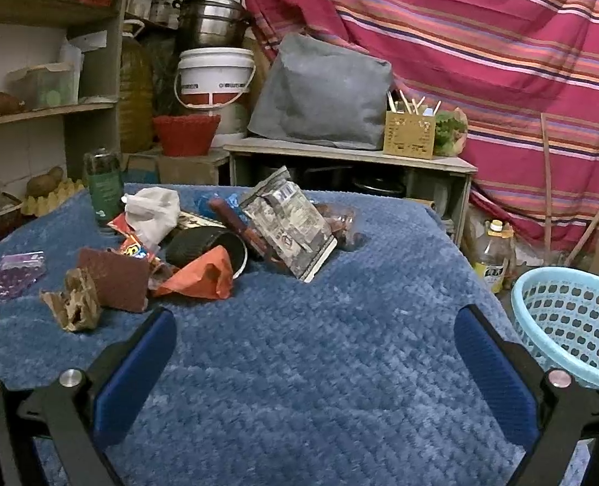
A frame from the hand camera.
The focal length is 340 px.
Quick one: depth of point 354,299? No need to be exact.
34 centimetres

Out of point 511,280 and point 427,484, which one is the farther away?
point 511,280

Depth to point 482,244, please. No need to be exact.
116 centimetres

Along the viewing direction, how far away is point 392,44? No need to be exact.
111 centimetres

